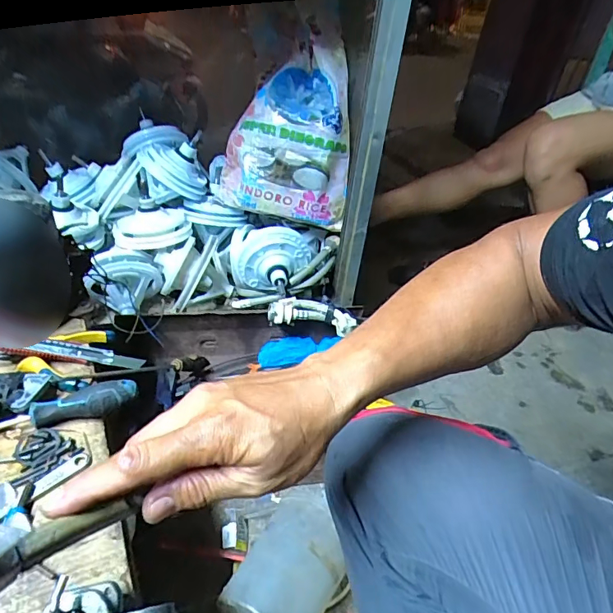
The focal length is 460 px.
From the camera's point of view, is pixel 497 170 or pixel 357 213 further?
pixel 497 170

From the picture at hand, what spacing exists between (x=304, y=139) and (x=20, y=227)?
1.614ft

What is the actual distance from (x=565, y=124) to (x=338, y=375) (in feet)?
3.25

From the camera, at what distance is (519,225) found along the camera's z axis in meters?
0.40

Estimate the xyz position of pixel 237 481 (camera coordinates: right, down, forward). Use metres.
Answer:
(-0.040, 0.100, 0.262)

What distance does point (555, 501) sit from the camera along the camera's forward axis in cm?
40.7

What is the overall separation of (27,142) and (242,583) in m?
1.20

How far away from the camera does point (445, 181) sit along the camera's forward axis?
3.763 ft

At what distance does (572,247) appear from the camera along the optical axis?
1.073 feet

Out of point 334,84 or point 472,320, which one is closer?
point 472,320

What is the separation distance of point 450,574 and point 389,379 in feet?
0.62

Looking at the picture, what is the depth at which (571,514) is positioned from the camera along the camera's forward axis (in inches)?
15.77

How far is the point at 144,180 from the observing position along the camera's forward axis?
0.90 meters

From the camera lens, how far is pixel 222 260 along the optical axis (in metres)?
0.99

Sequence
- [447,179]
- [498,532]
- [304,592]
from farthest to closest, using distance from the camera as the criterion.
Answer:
1. [447,179]
2. [304,592]
3. [498,532]

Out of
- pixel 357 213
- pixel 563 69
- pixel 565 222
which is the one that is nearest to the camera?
pixel 565 222

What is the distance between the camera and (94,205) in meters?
0.92

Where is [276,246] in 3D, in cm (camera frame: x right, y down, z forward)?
(-5.7, -11.4, 87.6)

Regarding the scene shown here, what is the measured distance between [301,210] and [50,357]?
1.647 feet

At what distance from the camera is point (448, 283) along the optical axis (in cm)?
37.1

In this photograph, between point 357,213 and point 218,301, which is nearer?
point 357,213

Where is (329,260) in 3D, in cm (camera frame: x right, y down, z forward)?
(4.6, -9.4, 92.8)

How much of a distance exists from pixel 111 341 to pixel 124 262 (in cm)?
26.7
